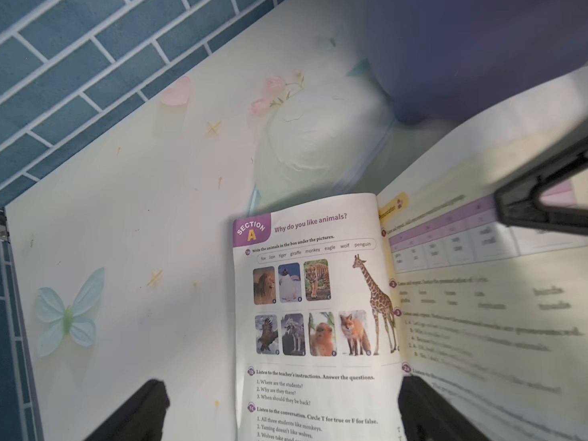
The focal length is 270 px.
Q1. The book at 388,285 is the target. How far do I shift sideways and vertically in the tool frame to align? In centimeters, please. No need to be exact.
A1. right 9 and down 6

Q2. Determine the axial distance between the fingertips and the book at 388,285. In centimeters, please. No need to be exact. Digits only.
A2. 12

